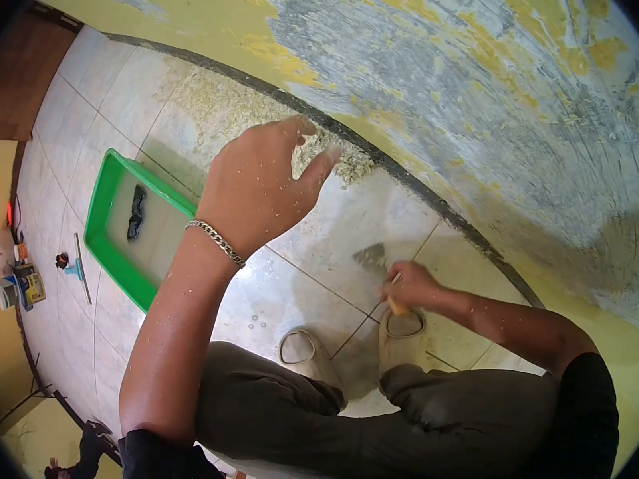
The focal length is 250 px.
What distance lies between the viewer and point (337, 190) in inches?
20.86

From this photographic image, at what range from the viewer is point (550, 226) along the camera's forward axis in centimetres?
17.5

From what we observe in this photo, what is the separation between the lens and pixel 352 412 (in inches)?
22.01

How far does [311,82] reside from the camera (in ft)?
0.979

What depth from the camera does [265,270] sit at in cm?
56.9

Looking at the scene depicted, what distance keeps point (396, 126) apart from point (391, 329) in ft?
1.390

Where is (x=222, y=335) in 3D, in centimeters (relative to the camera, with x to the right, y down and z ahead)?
(-26.9, 26.7, 60.8)

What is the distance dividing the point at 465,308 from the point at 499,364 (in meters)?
0.511

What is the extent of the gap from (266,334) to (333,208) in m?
0.355

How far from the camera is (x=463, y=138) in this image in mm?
190

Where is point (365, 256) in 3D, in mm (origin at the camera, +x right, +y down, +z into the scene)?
(97, 36, 521)

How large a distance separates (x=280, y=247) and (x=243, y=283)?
0.134 meters

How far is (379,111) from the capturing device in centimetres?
26.8

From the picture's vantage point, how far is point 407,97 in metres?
0.196

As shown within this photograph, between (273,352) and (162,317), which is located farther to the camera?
(273,352)

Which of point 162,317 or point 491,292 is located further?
point 491,292

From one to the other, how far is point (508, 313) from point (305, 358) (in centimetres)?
44.2

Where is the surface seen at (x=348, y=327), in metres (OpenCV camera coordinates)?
(0.070, 0.215, 0.573)

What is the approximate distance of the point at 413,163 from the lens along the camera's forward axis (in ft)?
1.210

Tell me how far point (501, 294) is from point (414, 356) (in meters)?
0.308
